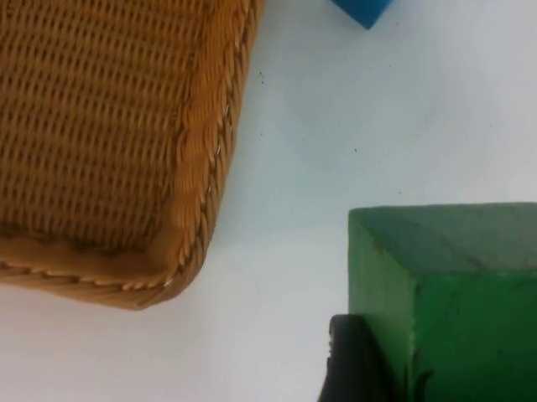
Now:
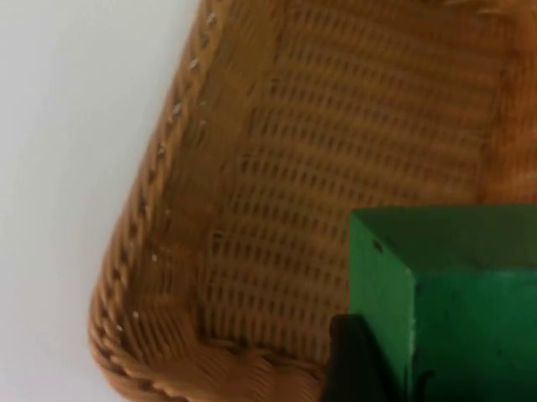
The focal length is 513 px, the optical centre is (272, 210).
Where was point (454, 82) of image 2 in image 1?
[164, 14]
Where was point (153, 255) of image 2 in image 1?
out of view
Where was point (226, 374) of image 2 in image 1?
out of view
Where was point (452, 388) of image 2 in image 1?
on the gripper
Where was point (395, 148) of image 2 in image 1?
[115, 64]
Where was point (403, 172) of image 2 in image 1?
[122, 82]
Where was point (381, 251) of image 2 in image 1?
on the gripper
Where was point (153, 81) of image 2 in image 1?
out of view
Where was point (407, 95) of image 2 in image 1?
[125, 23]
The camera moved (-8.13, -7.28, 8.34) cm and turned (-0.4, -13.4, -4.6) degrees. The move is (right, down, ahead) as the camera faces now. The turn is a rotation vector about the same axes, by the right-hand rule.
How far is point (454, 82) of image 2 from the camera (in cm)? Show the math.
Match in image 1: (164, 14)
Lens distortion: small
Without the rotation = (164, 14) rotated by (0.4, 13.4, 4.6) degrees = (301, 10)
Parallax in x = 301 - 454 = -153 px
Pixels from centre = 301 - 272 = 29 px
Depth = (focal length * move right - pixels from centre * move ahead) / parallax = (513 * (-8.13) - 29 * 8.34) / (-153) = (-4170.69 - 241.86) / (-153) = -4412.55 / (-153) = 28.8 cm
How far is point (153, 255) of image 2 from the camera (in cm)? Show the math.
Match in image 1: out of view, so can't triangulate
Depth: about 22.8 cm
